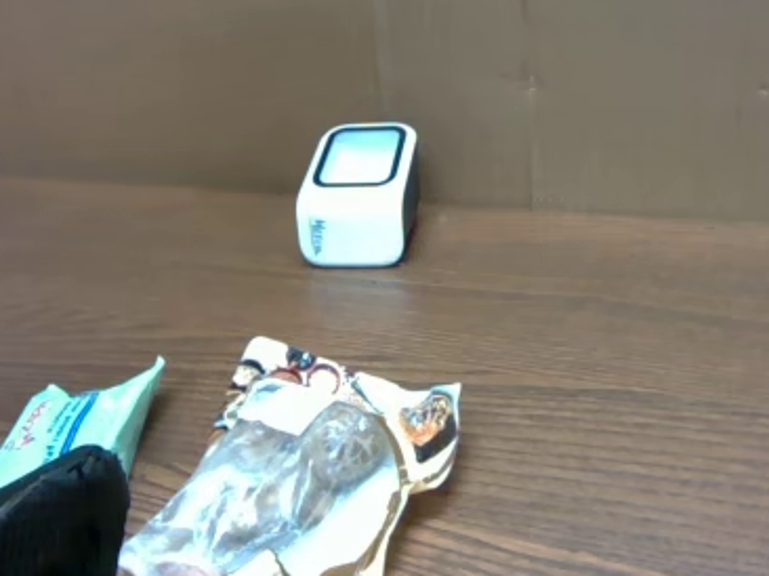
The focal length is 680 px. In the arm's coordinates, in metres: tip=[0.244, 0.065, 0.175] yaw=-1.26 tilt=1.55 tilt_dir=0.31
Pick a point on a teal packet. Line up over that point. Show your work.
Teal packet: at (95, 417)
Going straight down, the gripper lands: below the picture
Offset right in the picture ≈ -0.208 m
Offset up in the picture ≈ 0.216 m
Picture right, in the arm's axes = (cos(yaw), sin(yaw)) = (cos(-1.26), sin(-1.26)) = (0.306, -0.952)
Picture up, in the arm's axes = (-sin(yaw), cos(yaw)) = (0.952, 0.306)
Move = offset right · picture right + offset up · picture up = -0.208 · (0.306, -0.952) + 0.216 · (0.952, 0.306) = (0.142, 0.264) m
New position = tip + move = (0.244, 0.065) + (0.142, 0.264) = (0.386, 0.329) m
Length of the move = √(0.142² + 0.264²) = 0.300 m
Lined up before moving (within 0.02 m)? 0.300 ≥ 0.02, so no
